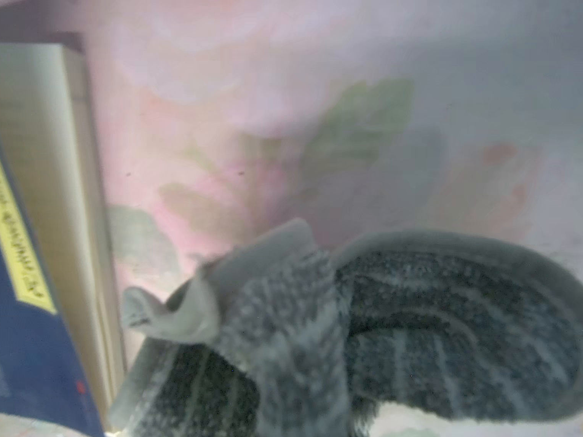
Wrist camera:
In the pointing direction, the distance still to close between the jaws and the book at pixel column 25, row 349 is 2.9 cm.
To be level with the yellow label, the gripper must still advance 3.3 cm.
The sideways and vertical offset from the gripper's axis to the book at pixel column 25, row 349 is 14.2 cm to the left and 2.1 cm down.
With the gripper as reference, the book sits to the left.
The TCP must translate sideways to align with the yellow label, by 12.3 cm to the left.
